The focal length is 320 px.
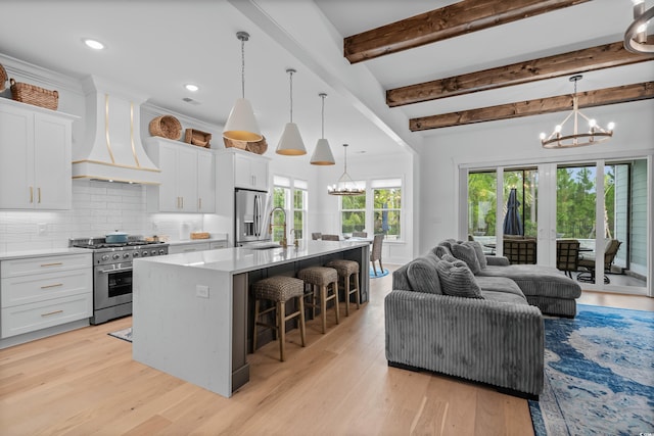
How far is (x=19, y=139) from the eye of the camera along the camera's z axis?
316 centimetres

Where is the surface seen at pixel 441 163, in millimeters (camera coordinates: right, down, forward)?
(2403, -1132, 6625)

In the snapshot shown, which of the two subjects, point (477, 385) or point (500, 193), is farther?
point (500, 193)

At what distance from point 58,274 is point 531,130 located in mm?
7388

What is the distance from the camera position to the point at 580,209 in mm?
5543

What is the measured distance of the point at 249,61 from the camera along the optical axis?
328 cm

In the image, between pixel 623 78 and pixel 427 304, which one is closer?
pixel 427 304

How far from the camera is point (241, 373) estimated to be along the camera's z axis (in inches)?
89.7

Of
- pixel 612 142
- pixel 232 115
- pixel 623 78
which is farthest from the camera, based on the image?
pixel 612 142

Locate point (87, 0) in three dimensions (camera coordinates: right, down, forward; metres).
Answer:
(-1.80, -1.63, 2.38)

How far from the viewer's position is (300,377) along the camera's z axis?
2.45 metres

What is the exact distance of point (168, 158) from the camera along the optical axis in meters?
4.60

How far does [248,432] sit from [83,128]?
159 inches

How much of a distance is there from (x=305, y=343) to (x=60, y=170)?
3.26 metres

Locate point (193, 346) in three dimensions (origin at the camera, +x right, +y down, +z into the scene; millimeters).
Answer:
(-975, 941, 2316)

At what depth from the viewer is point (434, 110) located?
5.45 m

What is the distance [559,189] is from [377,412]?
5.61 meters

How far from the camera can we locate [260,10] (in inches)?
80.6

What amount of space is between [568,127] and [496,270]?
3.21m

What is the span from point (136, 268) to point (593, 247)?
22.4 ft

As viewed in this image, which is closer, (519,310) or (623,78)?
(519,310)

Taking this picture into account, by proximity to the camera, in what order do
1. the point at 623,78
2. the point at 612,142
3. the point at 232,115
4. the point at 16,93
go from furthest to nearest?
the point at 612,142
the point at 623,78
the point at 16,93
the point at 232,115

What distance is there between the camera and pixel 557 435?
179 cm
